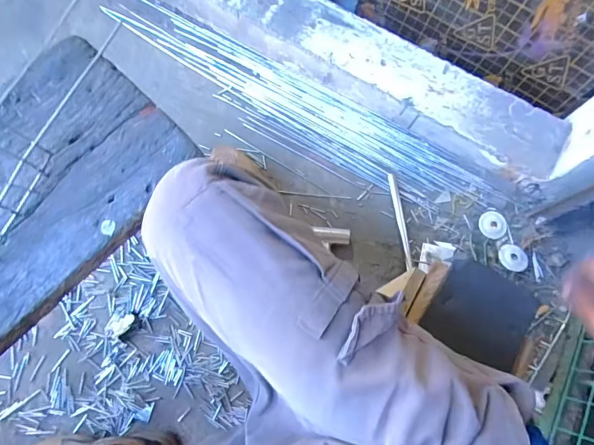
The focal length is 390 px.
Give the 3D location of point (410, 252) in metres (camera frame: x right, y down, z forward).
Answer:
(0.239, 0.064, 0.825)

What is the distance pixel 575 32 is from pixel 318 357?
845 millimetres

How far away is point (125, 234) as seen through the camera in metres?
0.44

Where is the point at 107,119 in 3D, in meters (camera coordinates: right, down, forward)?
(-0.222, -0.121, 0.458)

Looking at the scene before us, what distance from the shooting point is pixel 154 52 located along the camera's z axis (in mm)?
956

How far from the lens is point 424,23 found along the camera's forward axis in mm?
903

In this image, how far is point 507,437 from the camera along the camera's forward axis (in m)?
0.30

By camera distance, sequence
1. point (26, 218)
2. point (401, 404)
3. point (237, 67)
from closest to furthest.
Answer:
point (401, 404)
point (26, 218)
point (237, 67)

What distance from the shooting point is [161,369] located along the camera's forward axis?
764mm

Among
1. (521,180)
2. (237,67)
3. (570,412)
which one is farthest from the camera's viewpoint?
(237,67)

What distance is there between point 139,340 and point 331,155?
0.56 metres

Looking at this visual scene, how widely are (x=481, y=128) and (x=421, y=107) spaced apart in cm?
13.2

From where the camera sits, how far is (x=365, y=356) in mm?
310

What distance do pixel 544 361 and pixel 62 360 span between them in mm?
947

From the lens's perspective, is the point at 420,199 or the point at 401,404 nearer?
the point at 401,404

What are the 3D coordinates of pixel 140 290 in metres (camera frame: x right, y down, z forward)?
(-0.322, 0.140, 0.807)

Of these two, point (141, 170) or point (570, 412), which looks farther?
point (570, 412)

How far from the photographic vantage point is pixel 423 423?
29.4cm

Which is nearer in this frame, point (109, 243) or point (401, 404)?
point (401, 404)

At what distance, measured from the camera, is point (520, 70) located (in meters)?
0.87

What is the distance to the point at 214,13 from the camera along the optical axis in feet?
3.03

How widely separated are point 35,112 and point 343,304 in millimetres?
430

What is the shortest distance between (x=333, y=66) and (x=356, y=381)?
718 mm
